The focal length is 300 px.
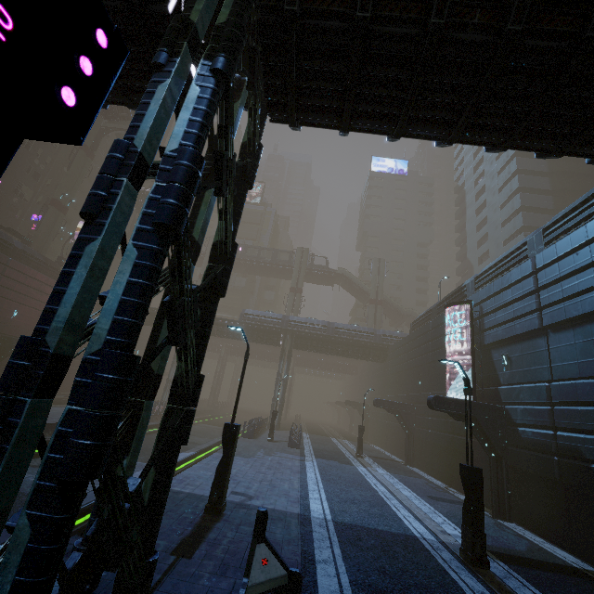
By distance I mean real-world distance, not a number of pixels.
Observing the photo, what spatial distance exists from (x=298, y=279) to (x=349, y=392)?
95.1ft

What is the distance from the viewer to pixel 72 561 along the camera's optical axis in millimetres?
4723

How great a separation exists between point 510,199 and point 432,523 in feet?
147

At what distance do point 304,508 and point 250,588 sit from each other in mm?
6011

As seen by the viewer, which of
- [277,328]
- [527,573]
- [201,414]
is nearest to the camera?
[527,573]

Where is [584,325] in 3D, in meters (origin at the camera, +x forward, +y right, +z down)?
(11.42, 11.05, 1.09)

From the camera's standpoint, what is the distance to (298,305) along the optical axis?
167 feet

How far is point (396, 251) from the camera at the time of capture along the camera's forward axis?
7150 centimetres

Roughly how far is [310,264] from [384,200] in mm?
33825

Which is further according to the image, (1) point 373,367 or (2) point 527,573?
(1) point 373,367

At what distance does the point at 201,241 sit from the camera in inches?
279

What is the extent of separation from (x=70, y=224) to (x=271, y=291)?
39497 millimetres

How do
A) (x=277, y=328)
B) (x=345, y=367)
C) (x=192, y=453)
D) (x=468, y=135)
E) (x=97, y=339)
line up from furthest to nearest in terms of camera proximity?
(x=345, y=367) → (x=277, y=328) → (x=192, y=453) → (x=468, y=135) → (x=97, y=339)

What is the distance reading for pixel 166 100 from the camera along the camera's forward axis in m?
4.85

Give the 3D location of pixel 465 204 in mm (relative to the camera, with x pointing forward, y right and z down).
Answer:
(53750, 30486, -16713)

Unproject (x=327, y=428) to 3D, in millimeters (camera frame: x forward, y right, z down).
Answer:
(53219, 5405, 23533)

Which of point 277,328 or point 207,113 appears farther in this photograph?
point 277,328

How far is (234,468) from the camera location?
14.5 m

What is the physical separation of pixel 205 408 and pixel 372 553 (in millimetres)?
47424

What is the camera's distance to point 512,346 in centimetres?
1523

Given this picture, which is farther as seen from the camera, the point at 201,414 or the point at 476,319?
the point at 201,414

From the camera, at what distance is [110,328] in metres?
3.50

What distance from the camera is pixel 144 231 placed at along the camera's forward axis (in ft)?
12.9
